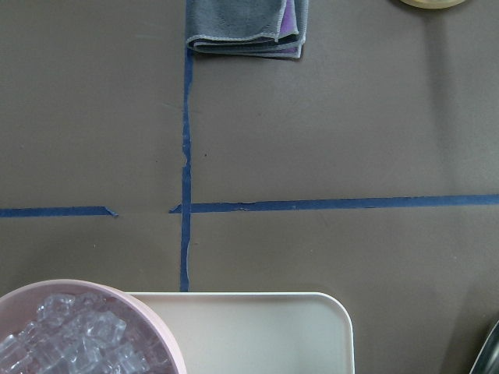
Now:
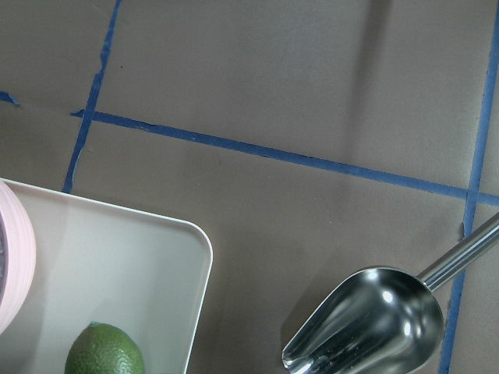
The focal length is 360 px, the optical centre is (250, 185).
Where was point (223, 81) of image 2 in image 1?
[307, 144]
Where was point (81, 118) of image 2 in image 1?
[180, 214]
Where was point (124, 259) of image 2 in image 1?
[260, 344]
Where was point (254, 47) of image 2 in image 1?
[327, 105]
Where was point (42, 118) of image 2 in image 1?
[143, 223]
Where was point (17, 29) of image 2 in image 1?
[98, 144]
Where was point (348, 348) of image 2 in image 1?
out of view
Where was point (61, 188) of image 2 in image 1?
[179, 288]
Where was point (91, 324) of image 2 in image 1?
out of view
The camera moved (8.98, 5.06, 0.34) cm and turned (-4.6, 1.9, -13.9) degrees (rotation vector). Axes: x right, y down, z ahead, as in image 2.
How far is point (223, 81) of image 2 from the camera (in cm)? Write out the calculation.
In image 1: (307, 144)
Lens distortion: small
With the camera's turn undone = (307, 144) rotated by (4.6, -1.9, 13.9) degrees = (307, 129)
Shift in x = 307 - 223 = 84 px
Pixels from centre = 307 - 250 = 57 px
Depth = (focal length * move right - pixels from centre * move ahead) / shift = (360 * 8.98 - 57 * 0.34) / 84 = (3232.8 - 19.38) / 84 = 3213.42 / 84 = 38.3 cm
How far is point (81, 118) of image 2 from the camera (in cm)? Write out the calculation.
In image 1: (180, 214)
Lens distortion: small
With the camera's turn undone = (180, 214) rotated by (4.6, -1.9, 13.9) degrees = (166, 166)
Shift in x = 166 - 81 = 85 px
Pixels from centre = 166 - 250 = -84 px
Depth = (focal length * move right - pixels from centre * move ahead) / shift = (360 * 8.98 - (-84) * 0.34) / 85 = (3232.8 - (-28.56)) / 85 = 3261.36 / 85 = 38.4 cm
